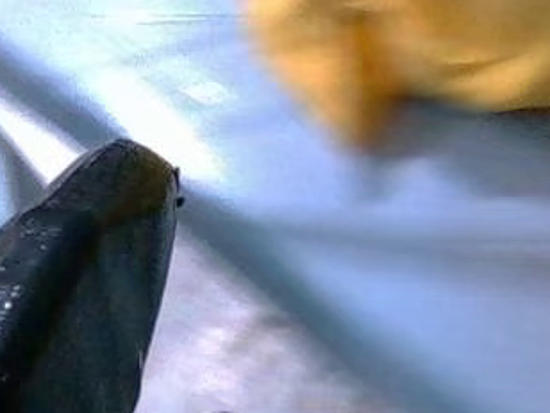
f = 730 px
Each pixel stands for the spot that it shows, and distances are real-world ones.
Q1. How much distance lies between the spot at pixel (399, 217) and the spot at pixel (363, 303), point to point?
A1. Around 1 in.

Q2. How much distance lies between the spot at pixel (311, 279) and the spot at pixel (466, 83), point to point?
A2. Around 3 in.

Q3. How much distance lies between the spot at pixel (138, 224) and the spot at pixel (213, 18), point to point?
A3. Around 8 in.

